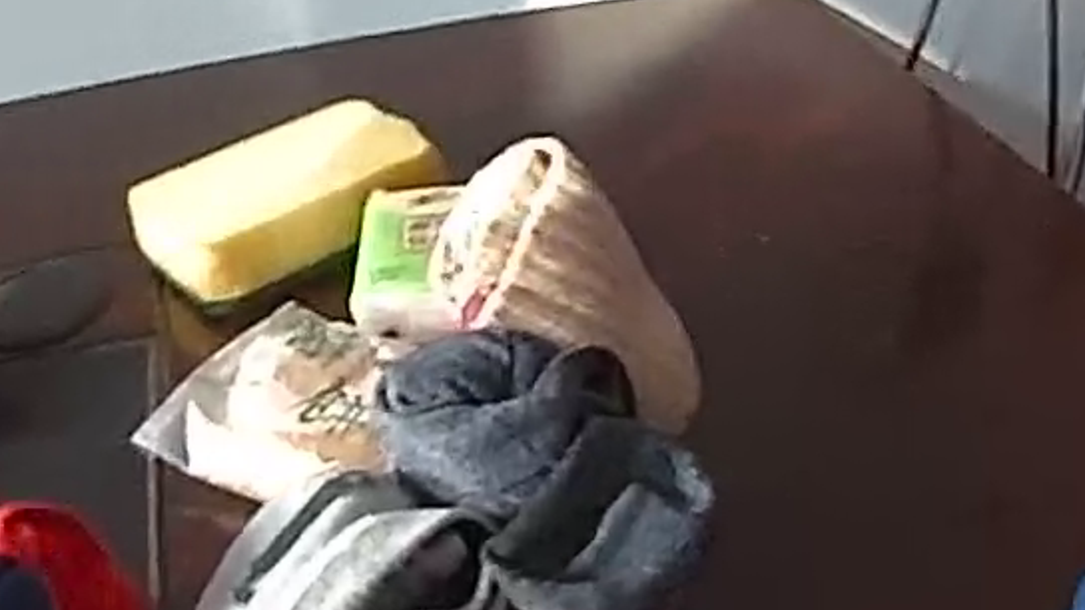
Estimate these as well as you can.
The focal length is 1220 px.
Tell me the actual length of the sponge seen at (256, 212). Give it in cm. Return JSON. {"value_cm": 11.3}
From this vantage point, how far off is the sponge seen at (256, 212) (cm)? Return JSON. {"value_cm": 42.3}
